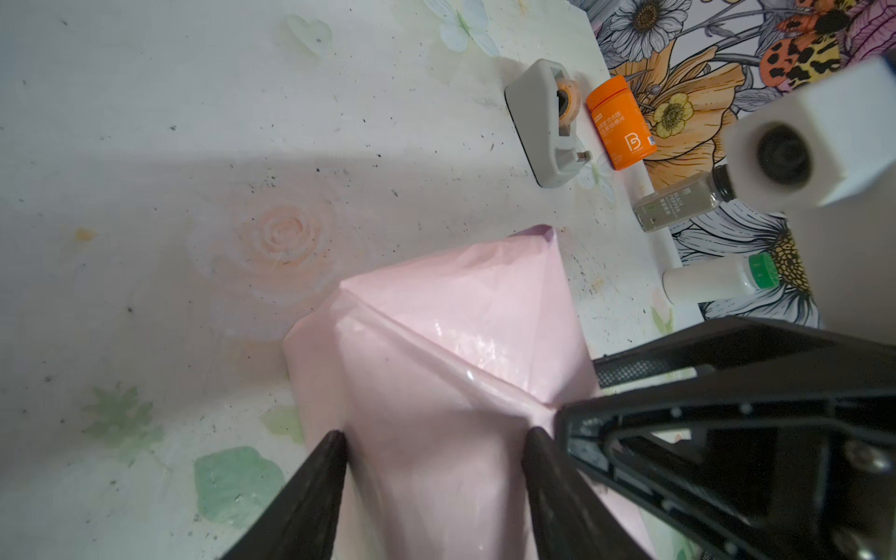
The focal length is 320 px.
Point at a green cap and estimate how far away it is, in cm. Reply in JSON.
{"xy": [763, 269], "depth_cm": 37.1}
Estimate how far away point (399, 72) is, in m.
0.285
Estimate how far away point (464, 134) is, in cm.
30.9
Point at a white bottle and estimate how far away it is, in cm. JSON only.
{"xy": [735, 275], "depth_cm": 38.3}
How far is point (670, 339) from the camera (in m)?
0.121
